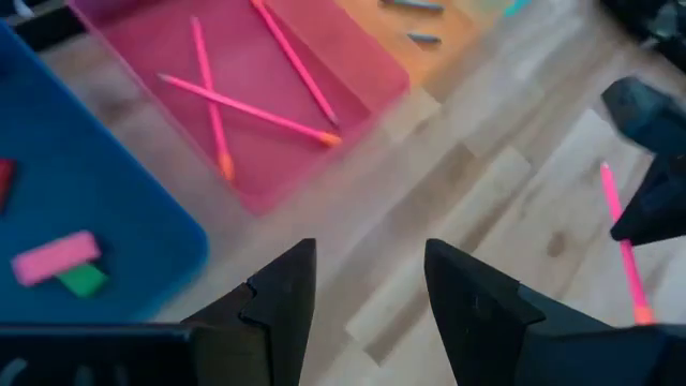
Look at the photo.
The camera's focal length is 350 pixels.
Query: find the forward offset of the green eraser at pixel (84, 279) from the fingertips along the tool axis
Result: roughly 4.7 in
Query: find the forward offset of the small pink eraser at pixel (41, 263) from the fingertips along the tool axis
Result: roughly 4.5 in
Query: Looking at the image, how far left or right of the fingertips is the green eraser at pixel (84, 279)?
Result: 8.0 in to the left
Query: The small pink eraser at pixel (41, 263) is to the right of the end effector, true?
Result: no
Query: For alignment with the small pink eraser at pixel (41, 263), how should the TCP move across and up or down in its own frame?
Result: 8.9 in to the left, then 2.8 in down
